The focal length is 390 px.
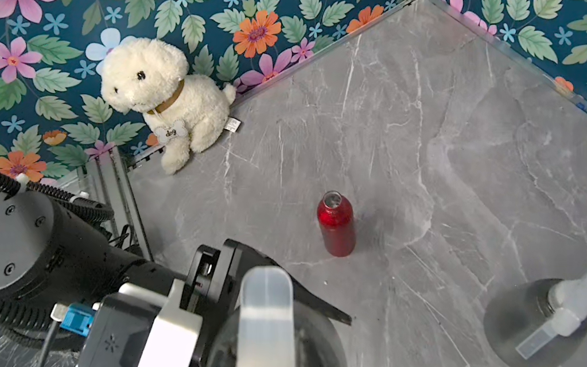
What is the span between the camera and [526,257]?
0.56 m

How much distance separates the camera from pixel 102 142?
72.7cm

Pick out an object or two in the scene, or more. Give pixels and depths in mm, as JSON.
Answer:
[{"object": "whitish spray nozzle", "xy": [264, 346], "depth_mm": 79}, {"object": "red bottle", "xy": [334, 223], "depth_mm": 511}, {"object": "plush dog", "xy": [163, 95], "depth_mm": 611}]

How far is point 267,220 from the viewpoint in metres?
0.63

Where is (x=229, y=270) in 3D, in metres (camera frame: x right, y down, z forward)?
(-0.041, 0.051, 0.249)

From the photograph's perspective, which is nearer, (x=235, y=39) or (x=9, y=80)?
(x=9, y=80)

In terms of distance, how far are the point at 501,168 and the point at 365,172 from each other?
7.69 inches

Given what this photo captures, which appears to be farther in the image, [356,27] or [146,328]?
[356,27]

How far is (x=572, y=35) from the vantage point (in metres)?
0.62

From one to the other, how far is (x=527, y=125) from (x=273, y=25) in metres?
0.46

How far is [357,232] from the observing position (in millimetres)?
602

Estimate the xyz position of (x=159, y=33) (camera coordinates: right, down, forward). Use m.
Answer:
(-0.232, -0.243, 0.628)

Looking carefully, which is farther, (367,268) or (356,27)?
(356,27)

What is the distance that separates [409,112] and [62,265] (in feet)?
1.94

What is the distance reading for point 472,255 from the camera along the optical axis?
22.27 inches

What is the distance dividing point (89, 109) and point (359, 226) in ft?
1.67

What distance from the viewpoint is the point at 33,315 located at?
0.644ft

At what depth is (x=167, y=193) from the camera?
2.231 ft
